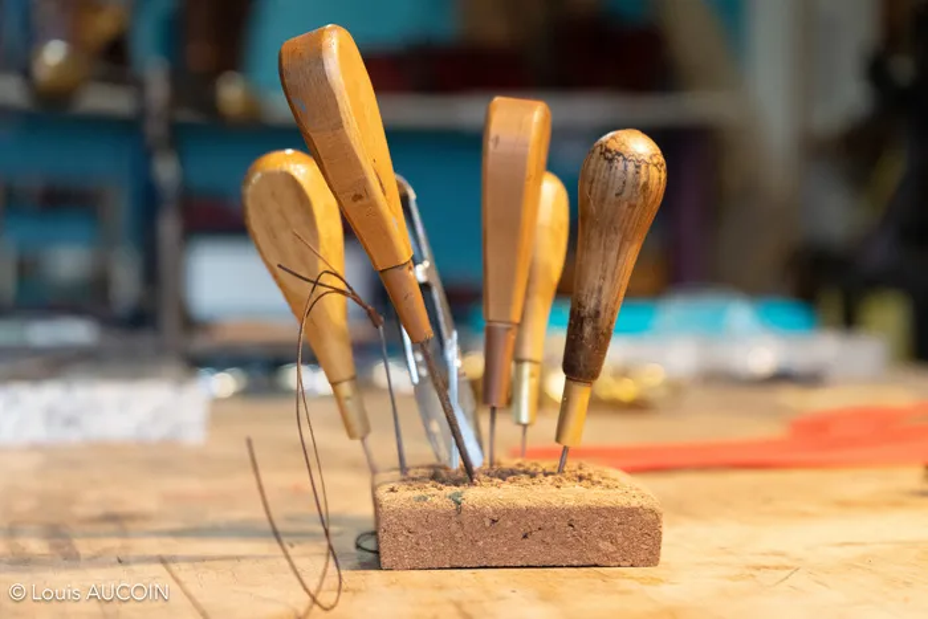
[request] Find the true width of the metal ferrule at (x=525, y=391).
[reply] about 0.010 m
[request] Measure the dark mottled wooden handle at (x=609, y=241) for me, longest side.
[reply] about 0.085 m
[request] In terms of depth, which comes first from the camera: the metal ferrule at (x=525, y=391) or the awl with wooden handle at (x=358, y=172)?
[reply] the awl with wooden handle
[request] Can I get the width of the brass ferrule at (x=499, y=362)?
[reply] about 0.010 m
